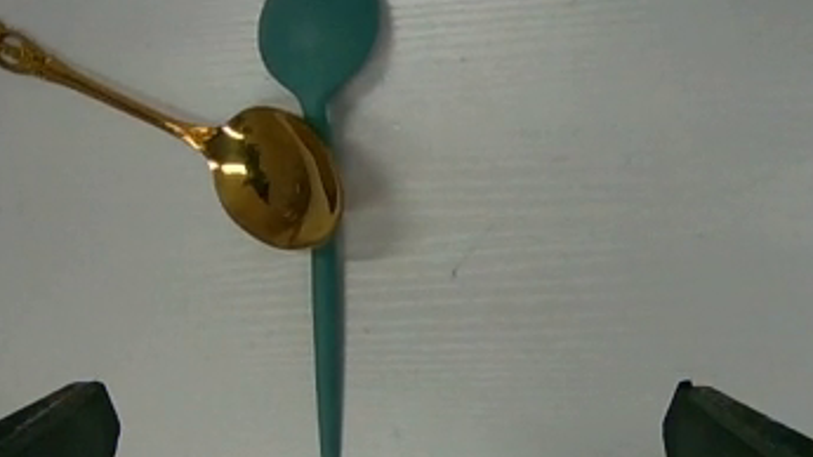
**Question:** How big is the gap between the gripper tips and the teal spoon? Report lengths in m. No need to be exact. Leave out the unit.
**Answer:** 0.18

